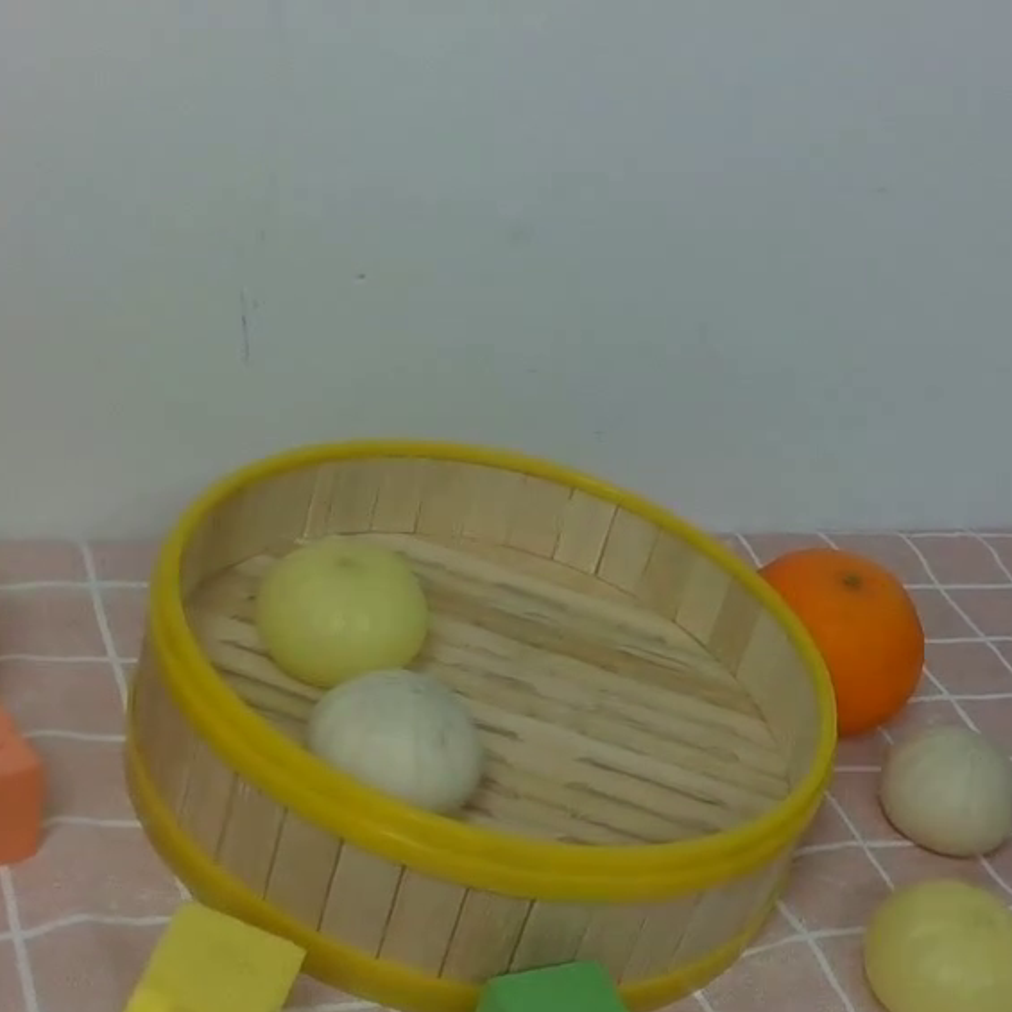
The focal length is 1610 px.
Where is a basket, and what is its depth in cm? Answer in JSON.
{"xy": [624, 656], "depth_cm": 58.8}
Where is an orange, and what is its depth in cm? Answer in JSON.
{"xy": [839, 588], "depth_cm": 60.7}
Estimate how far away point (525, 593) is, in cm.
60.0
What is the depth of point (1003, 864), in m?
0.595
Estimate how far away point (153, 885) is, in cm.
46.7
